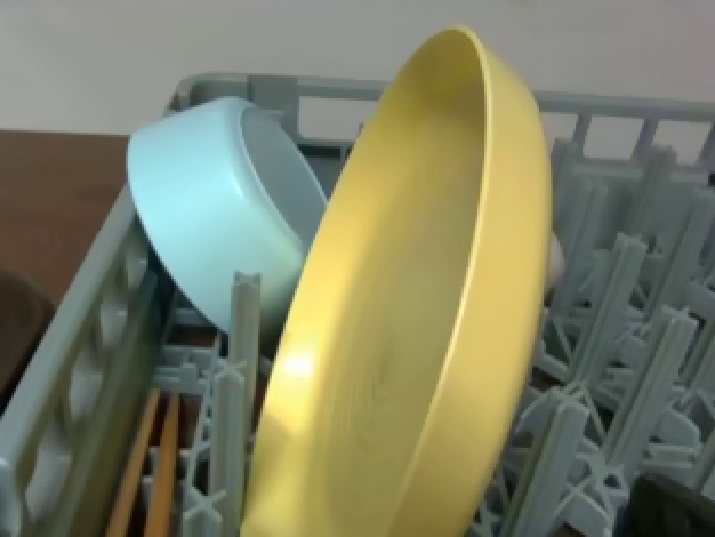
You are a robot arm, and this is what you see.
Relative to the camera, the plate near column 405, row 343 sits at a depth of 0.25 meters.
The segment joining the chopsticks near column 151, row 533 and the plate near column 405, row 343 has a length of 0.11 meters.
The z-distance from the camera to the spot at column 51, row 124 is 0.58 meters.
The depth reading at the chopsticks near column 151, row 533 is 0.25 meters.
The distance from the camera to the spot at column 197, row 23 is 0.55 meters.
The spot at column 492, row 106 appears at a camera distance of 0.16 meters.
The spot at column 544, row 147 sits 0.16 meters from the camera.
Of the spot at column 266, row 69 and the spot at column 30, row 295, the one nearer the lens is the spot at column 30, row 295.
